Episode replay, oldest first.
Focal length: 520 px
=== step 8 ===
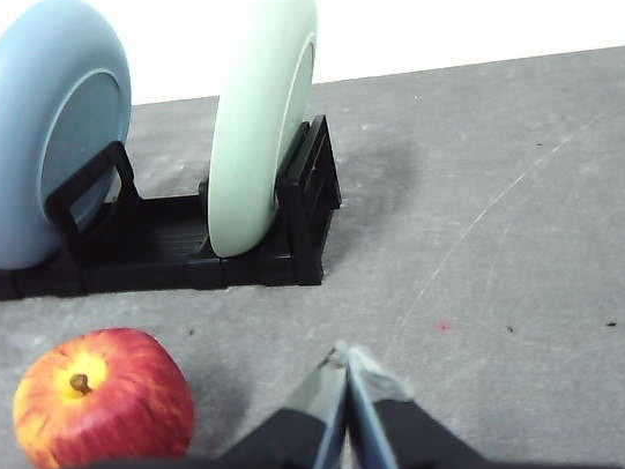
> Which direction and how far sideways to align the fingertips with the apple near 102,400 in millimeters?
Left: 100 mm
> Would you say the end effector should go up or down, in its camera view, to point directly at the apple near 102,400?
Down
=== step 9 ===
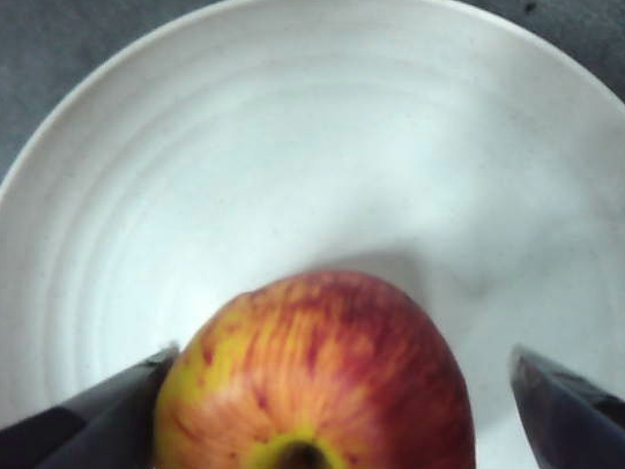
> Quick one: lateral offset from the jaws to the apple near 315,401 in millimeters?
Left: 6 mm
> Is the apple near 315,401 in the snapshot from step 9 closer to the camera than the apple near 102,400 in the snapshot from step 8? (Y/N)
Y
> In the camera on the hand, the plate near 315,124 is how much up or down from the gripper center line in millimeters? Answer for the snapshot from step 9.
Up: 55 mm
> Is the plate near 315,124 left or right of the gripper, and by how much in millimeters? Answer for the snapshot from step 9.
Left: 9 mm
